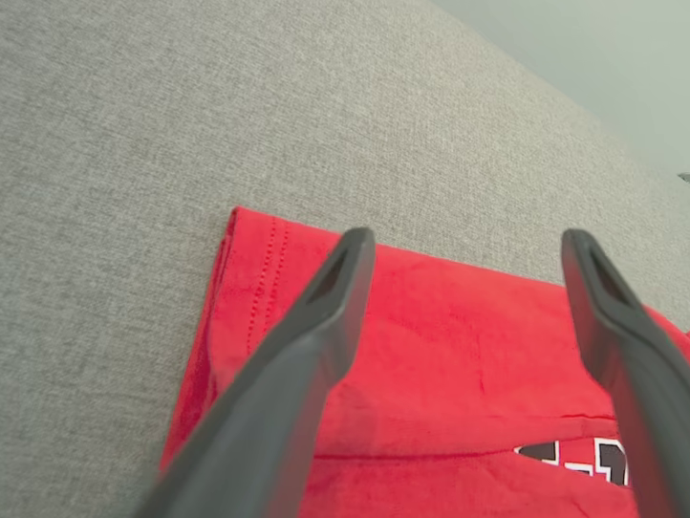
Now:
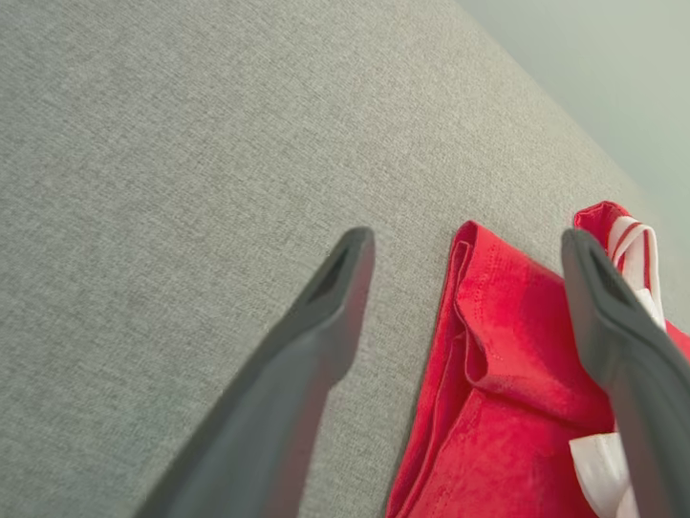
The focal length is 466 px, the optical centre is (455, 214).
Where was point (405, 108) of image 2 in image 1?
[261, 109]
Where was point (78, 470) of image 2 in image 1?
out of view
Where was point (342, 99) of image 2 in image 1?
[156, 124]
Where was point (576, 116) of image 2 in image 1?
[520, 41]
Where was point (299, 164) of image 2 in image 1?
[93, 242]
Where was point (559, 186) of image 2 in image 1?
[494, 153]
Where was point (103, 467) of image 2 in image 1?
out of view
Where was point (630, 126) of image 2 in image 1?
[580, 42]
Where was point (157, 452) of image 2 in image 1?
out of view
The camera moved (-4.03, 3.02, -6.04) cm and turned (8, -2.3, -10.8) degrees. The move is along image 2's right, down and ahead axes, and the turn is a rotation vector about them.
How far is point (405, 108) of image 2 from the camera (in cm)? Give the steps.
Same point in image 1: (261, 109)
Lens distortion: small
Corrected for the turn = (261, 109) rotated by (-8, 2.3, 10.8) degrees = (303, 145)
Shift in x = 303 − 405 = -102 px
Pixels from centre = 303 − 455 = -152 px
Depth = (focal length × move right − pixels from centre × move ahead) / shift = (466 × (-4.03) − (-152) × (-6.04)) / (-102) = (-1877.98 − 918.08) / (-102) = -2796.06 / (-102) = 27.4 cm
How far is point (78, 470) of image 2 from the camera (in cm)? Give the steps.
Same point in image 1: out of view, so can't triangulate
Depth ≈ 13.0 cm
